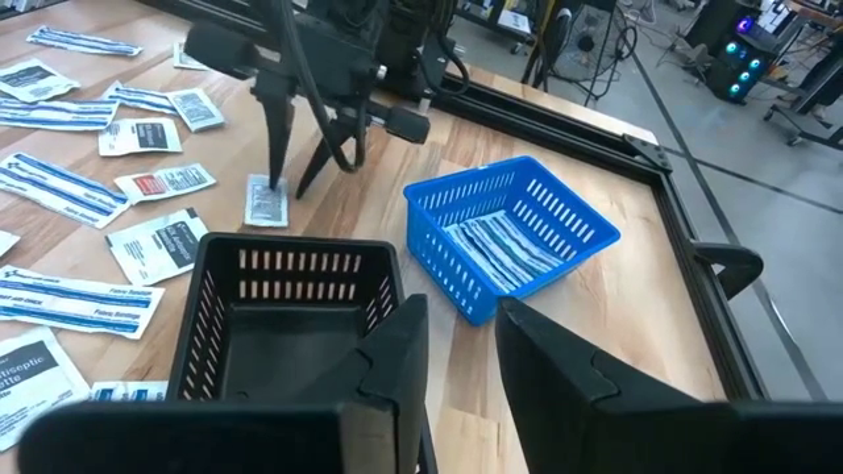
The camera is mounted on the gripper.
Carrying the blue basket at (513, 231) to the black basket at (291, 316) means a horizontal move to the left in the frame.
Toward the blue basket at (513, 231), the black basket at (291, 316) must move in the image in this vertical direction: up.
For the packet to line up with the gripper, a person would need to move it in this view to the right.
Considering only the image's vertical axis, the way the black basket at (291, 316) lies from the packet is down.
